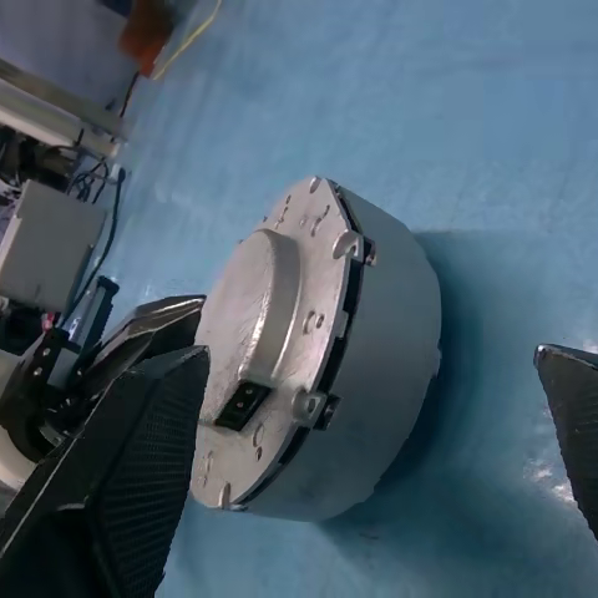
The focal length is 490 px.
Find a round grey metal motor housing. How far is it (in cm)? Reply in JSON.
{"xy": [319, 327], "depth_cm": 10.6}
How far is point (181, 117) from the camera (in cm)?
51.9
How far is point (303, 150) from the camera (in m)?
0.251
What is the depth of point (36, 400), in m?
0.190
